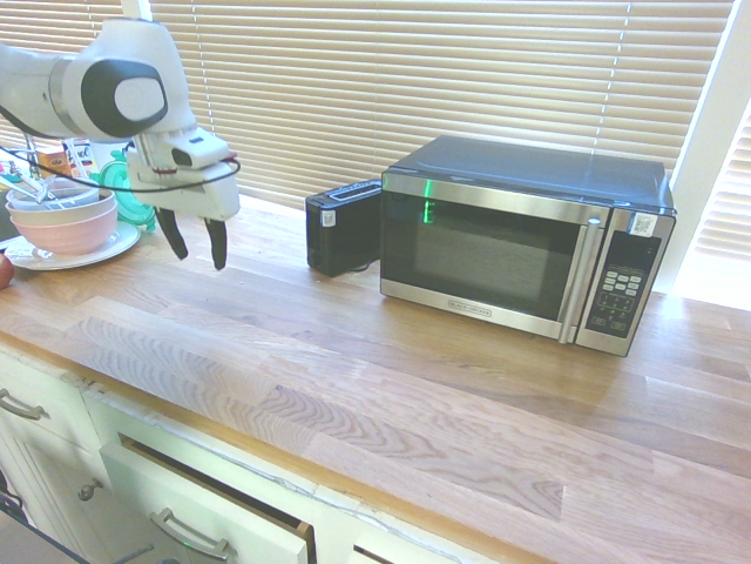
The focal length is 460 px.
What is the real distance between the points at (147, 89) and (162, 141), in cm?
8.2
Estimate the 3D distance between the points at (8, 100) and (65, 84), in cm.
8.5
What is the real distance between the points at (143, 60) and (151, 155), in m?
0.123
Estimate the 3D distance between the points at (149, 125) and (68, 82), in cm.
8.8
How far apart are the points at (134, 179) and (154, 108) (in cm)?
19.0
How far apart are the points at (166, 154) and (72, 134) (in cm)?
10.6
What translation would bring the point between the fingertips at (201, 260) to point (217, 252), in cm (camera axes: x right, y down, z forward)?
4.2, -1.1, -4.3
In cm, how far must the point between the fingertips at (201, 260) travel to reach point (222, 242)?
6.8
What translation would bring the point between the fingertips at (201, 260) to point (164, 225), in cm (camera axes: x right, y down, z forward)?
-5.1, -5.6, -1.9
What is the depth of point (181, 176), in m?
0.657
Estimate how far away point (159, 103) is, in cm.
56.3
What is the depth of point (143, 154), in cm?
63.2
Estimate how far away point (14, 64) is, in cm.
52.5
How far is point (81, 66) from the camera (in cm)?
50.2
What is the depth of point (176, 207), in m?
0.695
